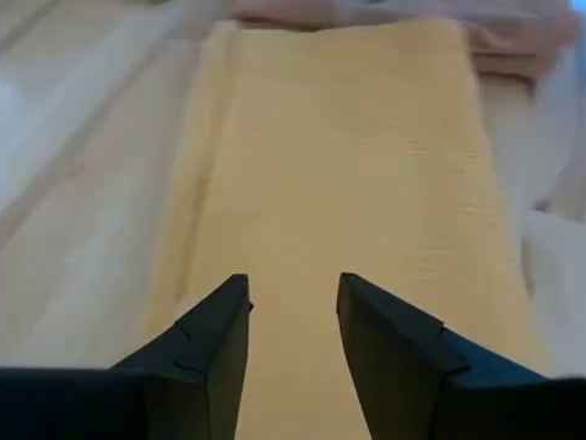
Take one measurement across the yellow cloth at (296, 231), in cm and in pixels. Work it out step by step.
Real size ≈ 19.1 cm
Edges: (165, 233), (504, 228)
Size in pixels = sqrt((504 - 165)^2 + (233 - 228)^2) = 339 px
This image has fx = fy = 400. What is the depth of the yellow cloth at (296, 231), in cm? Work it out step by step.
Distance from the camera = focal length * real size / size in pixels = 400 * 19.1 / 339 = 22.5 cm
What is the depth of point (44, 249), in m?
0.22
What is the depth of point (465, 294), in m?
0.20
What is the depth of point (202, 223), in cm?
22.5
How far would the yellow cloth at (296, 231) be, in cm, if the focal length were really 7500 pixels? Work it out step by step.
Distance from the camera = focal length * real size / size in pixels = 7500 * 19.1 / 339 = 422.6 cm
